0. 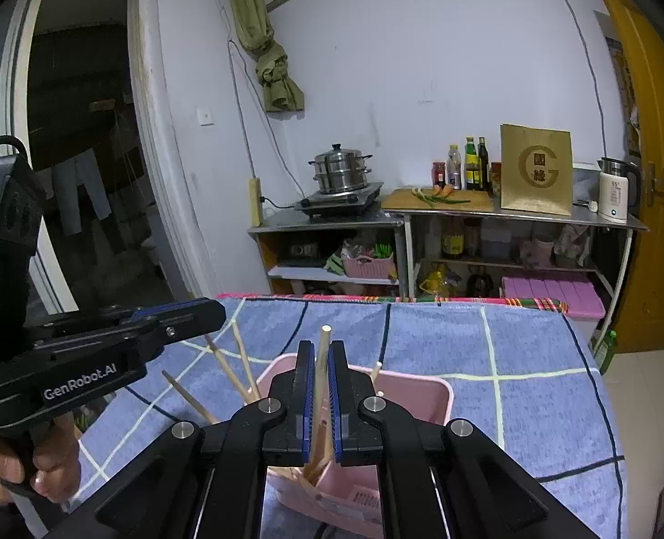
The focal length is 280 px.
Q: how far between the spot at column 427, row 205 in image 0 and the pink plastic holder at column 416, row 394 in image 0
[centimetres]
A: 92.5
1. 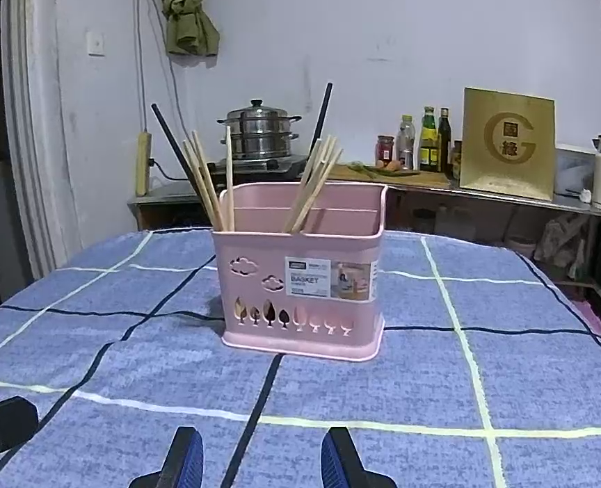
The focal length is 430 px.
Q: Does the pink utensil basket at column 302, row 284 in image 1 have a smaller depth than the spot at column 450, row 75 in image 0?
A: Yep
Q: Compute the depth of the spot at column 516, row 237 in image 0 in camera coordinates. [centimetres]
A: 117.7
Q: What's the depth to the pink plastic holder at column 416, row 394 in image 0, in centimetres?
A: 19.0
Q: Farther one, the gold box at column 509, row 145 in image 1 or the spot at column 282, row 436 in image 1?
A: gold box at column 509, row 145 in image 1
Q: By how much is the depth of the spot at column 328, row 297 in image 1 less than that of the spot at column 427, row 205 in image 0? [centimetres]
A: 64.3
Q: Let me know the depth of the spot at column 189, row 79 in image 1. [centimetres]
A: 182.4
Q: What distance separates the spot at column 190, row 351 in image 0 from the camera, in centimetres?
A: 47.4
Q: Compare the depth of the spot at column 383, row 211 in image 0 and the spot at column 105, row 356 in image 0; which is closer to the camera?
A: spot at column 105, row 356 in image 0
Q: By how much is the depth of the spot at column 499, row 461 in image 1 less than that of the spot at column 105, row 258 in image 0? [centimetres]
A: 226.7
